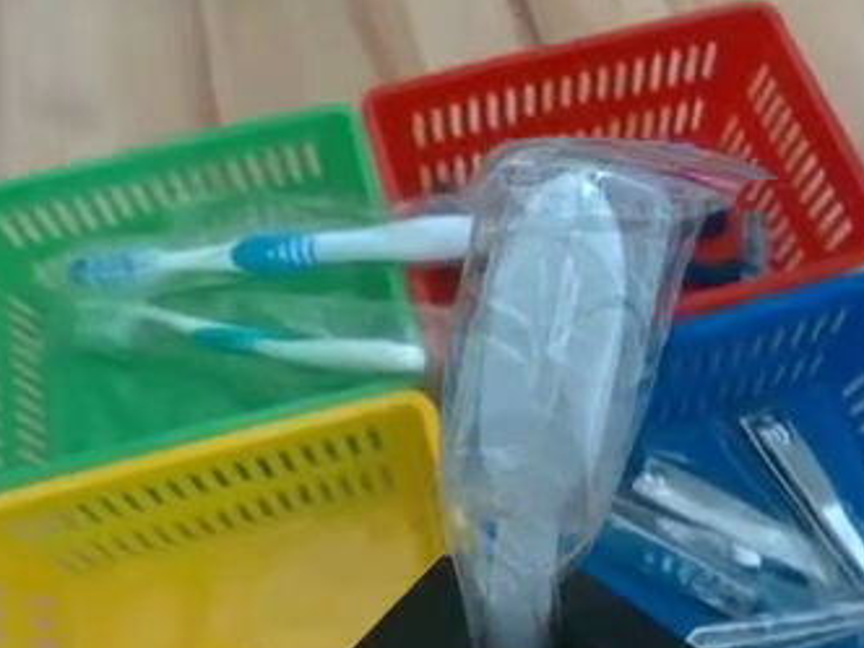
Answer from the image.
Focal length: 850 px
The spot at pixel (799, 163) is 40 millimetres above the table.
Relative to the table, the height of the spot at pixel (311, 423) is 59 millimetres.
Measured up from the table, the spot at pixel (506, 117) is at 36 millimetres.
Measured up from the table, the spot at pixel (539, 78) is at 48 millimetres.
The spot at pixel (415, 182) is 19 millimetres above the table.
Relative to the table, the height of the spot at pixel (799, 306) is 54 millimetres.
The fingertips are 177 millimetres off the table.
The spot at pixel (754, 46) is 48 millimetres above the table.
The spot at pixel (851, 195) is 54 millimetres above the table.
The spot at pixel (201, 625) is 0 millimetres above the table.
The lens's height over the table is 286 millimetres.
